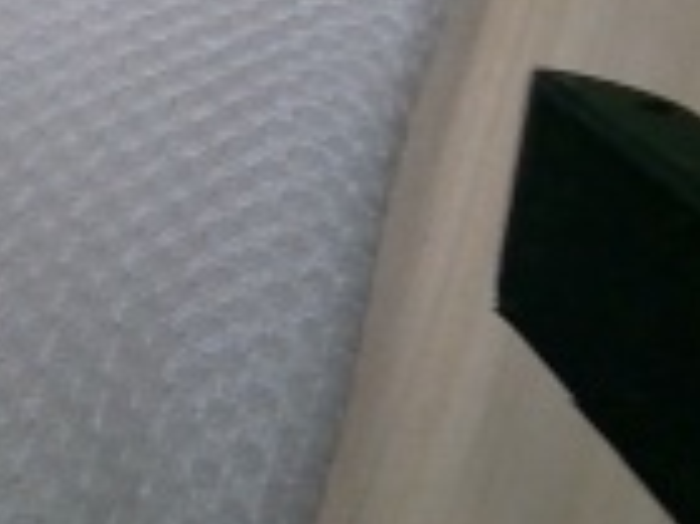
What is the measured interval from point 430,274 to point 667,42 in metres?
0.052

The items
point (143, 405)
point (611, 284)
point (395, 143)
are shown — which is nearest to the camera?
point (611, 284)

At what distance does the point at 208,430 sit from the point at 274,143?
38 mm

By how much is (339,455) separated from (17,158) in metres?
0.057

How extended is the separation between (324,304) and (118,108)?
0.036m

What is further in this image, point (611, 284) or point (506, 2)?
point (506, 2)

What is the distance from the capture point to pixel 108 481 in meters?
0.129

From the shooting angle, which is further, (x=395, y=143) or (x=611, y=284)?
(x=395, y=143)

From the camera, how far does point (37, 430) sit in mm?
127

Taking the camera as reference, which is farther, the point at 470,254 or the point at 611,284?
the point at 470,254

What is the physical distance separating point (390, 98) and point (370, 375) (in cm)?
3.7

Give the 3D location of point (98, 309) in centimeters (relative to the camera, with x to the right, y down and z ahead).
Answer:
(-3.1, 0.6, 13.2)

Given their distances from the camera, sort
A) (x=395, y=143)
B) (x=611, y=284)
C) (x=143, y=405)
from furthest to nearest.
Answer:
(x=395, y=143), (x=143, y=405), (x=611, y=284)

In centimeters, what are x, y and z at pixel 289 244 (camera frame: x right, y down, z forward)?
(-0.8, -0.2, 14.2)

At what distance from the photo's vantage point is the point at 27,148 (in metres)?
0.134

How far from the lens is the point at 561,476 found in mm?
158

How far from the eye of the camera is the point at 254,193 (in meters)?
0.141

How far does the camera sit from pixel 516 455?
15.7 centimetres

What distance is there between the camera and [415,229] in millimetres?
157

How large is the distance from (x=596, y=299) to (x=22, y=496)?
6.8 centimetres

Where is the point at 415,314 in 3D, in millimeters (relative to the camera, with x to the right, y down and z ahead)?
(8, 7, 155)

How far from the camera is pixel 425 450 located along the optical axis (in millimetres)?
153

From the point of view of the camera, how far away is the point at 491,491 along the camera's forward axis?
0.508ft
